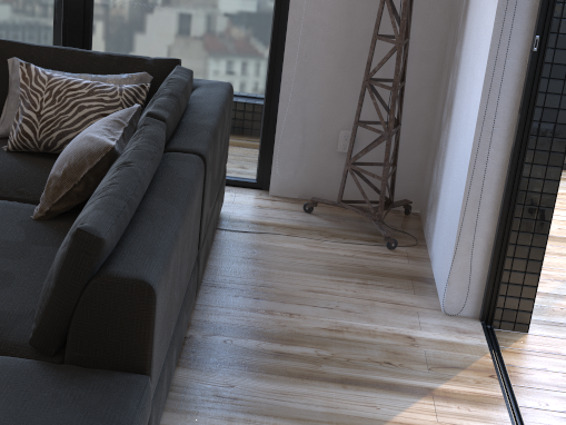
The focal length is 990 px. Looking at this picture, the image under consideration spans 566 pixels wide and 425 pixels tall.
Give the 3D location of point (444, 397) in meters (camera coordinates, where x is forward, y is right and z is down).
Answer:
(3.12, 0.49, 0.57)

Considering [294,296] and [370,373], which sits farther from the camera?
[294,296]

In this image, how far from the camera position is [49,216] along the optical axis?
311 cm

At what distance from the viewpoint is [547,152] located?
3413 mm

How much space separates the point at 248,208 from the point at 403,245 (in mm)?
697

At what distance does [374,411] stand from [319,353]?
342 millimetres

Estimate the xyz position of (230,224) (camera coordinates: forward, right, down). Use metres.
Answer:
(4.20, -0.22, 0.05)

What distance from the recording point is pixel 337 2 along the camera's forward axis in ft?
13.9

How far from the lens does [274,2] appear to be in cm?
433

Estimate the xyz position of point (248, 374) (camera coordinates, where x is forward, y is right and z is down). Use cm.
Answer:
(310, -11, 50)

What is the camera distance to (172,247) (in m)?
2.58

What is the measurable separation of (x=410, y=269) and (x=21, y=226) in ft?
5.35

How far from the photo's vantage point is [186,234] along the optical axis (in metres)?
2.86

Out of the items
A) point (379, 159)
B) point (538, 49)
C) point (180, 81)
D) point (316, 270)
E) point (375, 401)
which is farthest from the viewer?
point (379, 159)

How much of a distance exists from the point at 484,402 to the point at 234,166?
1.89 metres

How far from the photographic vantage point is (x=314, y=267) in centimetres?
389

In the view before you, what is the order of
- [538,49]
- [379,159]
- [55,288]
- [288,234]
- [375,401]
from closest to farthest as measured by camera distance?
1. [55,288]
2. [375,401]
3. [538,49]
4. [288,234]
5. [379,159]

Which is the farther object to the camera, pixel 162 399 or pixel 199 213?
pixel 199 213

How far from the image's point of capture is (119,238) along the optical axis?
2469mm

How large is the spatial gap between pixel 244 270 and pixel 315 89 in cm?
101

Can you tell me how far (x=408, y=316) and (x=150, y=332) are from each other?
1.45m

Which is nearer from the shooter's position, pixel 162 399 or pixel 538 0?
pixel 162 399

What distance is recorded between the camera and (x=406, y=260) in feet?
13.3
